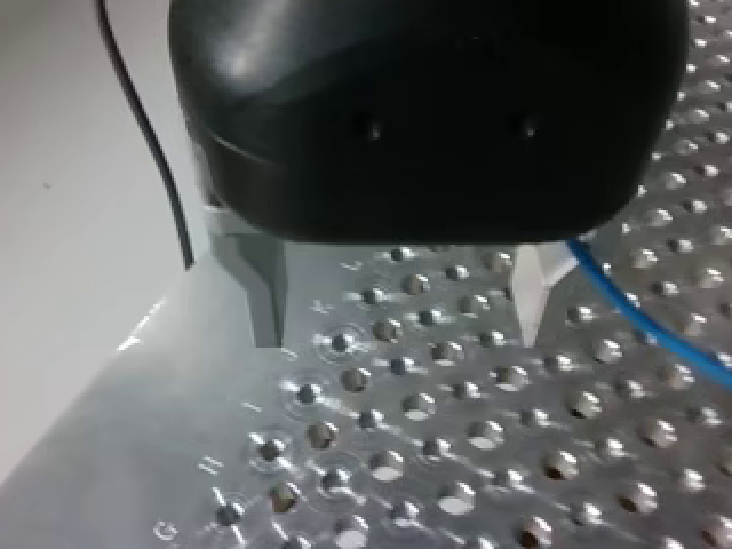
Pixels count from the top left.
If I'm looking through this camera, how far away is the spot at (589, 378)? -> 19.9 cm.
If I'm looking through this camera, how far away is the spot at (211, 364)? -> 20.9 cm.
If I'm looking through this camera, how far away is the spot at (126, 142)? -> 136.0 cm.
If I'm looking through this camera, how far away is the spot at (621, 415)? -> 19.1 cm.
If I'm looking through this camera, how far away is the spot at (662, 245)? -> 22.9 cm.
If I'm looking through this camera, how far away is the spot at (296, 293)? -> 22.5 cm.
